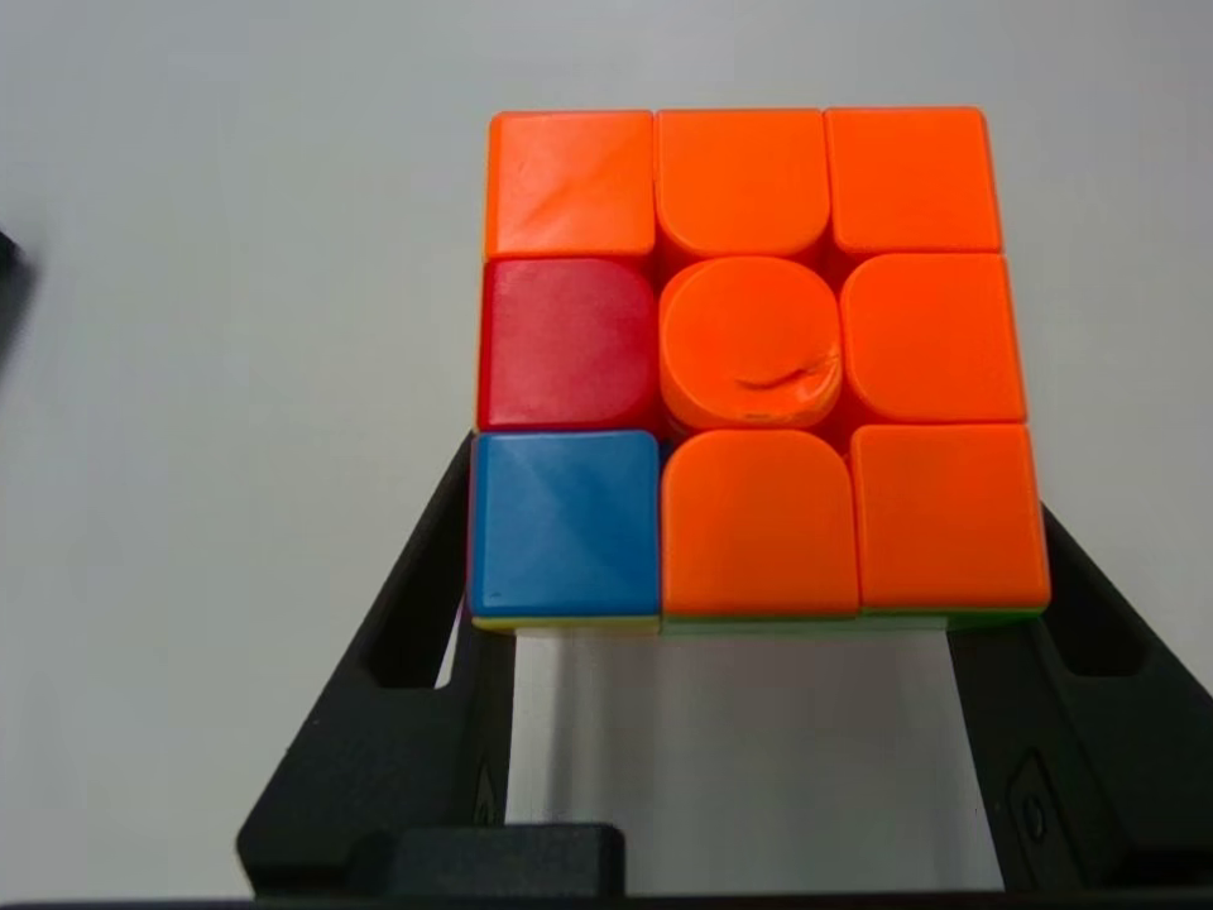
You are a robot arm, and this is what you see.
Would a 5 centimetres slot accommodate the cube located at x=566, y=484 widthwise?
Yes.
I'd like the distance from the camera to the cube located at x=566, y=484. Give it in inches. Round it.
3 inches.
